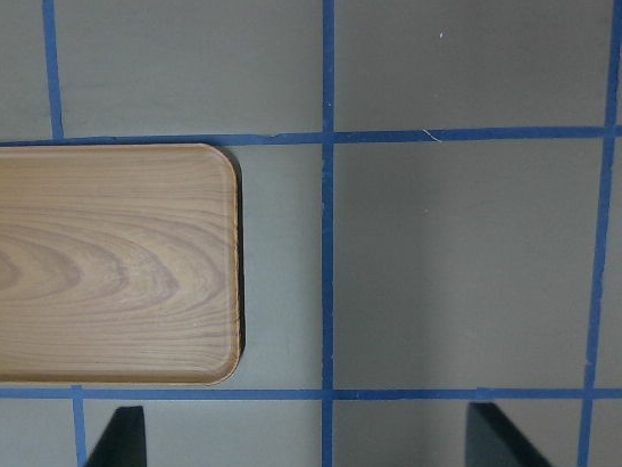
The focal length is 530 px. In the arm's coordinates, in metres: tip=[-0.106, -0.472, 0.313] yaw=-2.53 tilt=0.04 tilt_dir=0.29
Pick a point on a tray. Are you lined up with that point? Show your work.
Tray: at (76, 261)
Going straight down, the gripper lands at: (292, 256)
Error right in the image: about -0.201 m
Error up in the image: about -0.002 m
Image right, in the arm's axes = (cos(yaw), sin(yaw)) = (cos(-2.53), sin(-2.53)) = (-0.819, -0.574)
Image up, in the arm's axes = (-sin(yaw), cos(yaw)) = (0.574, -0.819)
Move = error right * image right + error up * image up = -0.201 * (-0.819, -0.574) + (-0.002) * (0.574, -0.819) = (0.163, 0.117) m
Target = tip + move = (-0.106, -0.472) + (0.163, 0.117) = (0.057, -0.355) m
Length of the move = sqrt(0.163^2 + 0.117^2) = 0.201 m
Lined up (within 0.02 m)? 0.201 >= 0.02, so no
